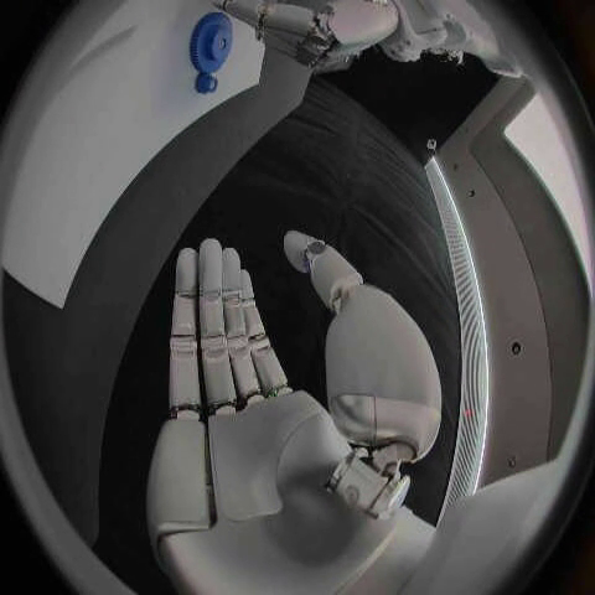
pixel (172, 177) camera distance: 16.0 centimetres
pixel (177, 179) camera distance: 17.0 centimetres
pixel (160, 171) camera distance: 13.4 centimetres
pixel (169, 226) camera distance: 19.8 centimetres
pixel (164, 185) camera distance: 15.1 centimetres
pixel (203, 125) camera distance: 16.2 centimetres
